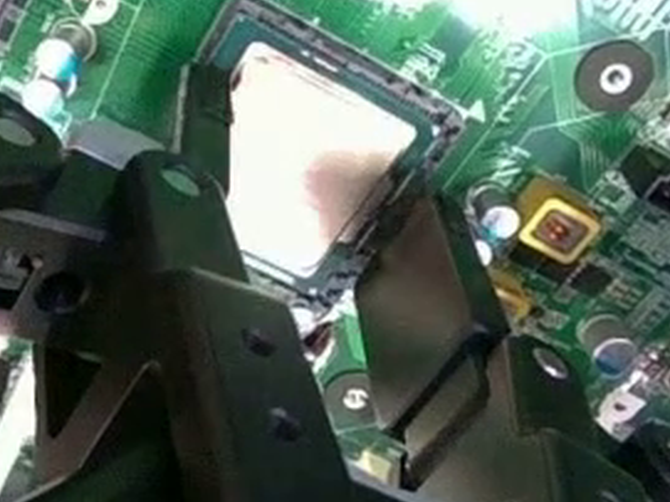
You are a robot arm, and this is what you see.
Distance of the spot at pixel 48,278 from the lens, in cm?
10.7 centimetres.
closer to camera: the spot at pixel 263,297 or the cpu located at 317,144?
The spot at pixel 263,297.
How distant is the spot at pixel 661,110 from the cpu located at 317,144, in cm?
5.6 centimetres.
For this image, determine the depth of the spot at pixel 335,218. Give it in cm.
16.4 centimetres.
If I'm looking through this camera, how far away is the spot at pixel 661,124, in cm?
16.6 centimetres.
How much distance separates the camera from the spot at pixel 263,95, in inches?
6.0 inches.
